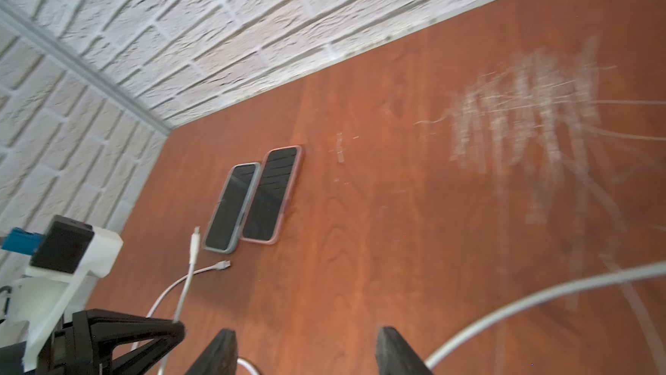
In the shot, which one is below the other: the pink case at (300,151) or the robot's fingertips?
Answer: The robot's fingertips
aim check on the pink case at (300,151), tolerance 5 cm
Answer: Yes
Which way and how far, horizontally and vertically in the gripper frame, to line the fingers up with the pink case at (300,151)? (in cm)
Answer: Left: 2.0 cm / down: 3.0 cm
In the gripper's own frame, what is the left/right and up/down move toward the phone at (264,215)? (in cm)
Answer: Left: 7.0 cm / down: 10.3 cm
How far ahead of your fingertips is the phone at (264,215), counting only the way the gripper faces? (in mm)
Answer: 267 mm
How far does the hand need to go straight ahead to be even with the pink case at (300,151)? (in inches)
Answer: 13.1 in
